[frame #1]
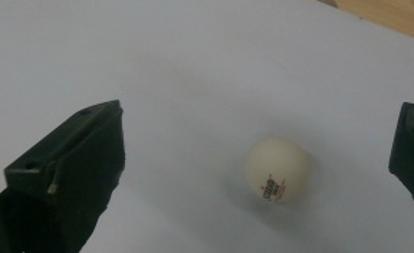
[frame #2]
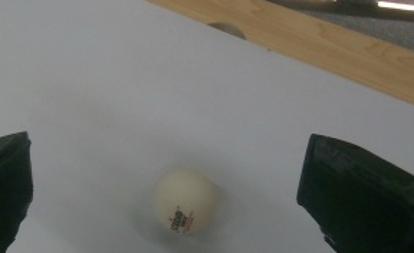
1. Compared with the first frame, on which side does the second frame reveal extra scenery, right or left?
right
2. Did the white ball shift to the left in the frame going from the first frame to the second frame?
yes
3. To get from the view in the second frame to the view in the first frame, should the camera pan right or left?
left
